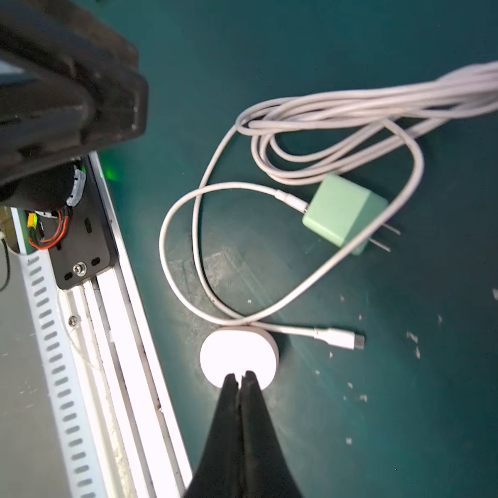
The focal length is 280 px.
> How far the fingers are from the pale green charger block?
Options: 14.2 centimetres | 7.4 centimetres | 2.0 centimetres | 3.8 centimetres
14.2 centimetres
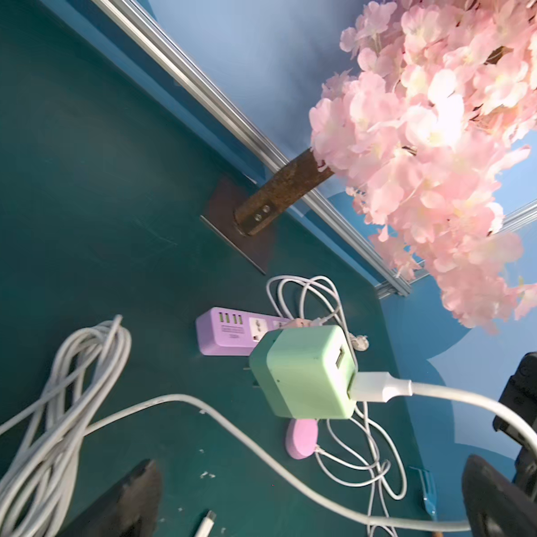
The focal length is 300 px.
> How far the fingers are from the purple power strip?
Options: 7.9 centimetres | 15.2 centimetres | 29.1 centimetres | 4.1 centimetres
29.1 centimetres
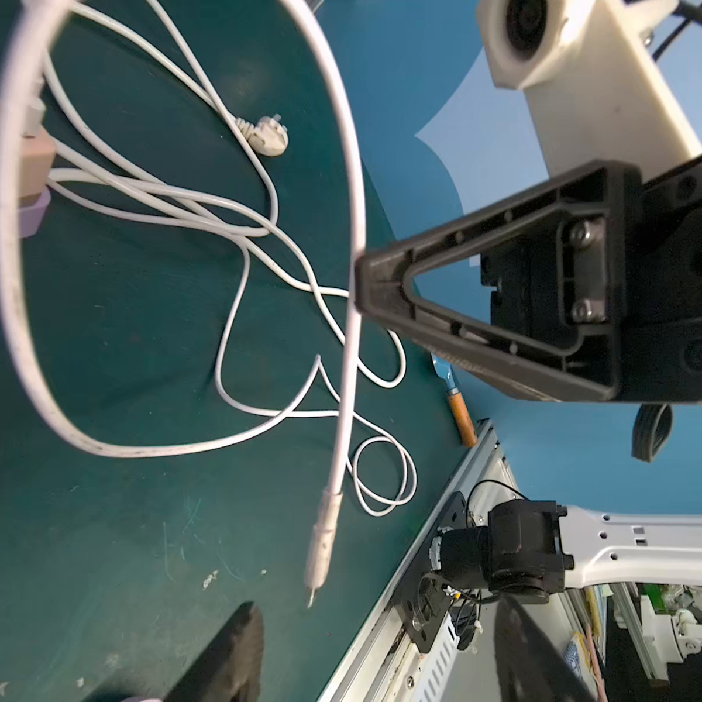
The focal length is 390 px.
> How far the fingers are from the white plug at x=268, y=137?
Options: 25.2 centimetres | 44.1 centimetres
44.1 centimetres
